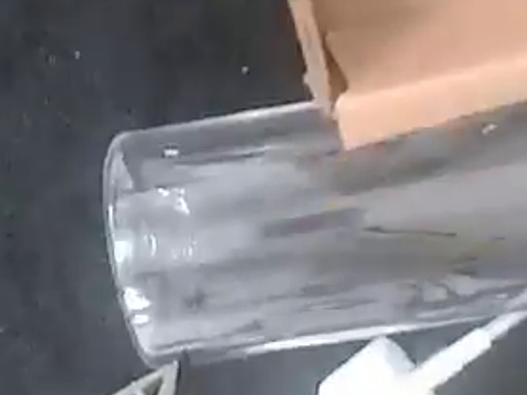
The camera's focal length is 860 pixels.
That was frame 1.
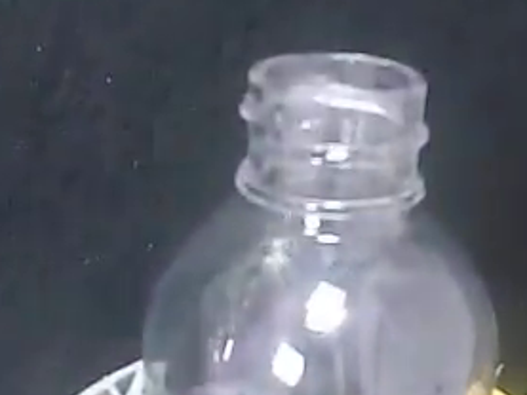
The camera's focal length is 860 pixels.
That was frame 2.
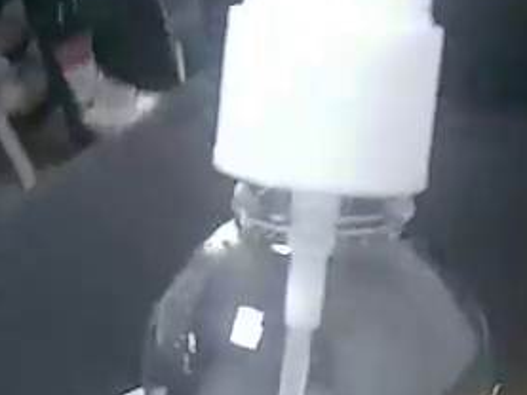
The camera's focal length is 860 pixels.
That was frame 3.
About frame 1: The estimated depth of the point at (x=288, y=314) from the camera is 14.4 cm.
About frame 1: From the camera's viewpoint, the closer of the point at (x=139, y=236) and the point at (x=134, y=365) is the point at (x=139, y=236).
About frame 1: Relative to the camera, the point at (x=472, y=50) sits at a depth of 12.8 cm.
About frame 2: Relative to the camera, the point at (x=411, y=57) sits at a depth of 20.5 cm.
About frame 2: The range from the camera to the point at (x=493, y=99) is 20.6 cm.
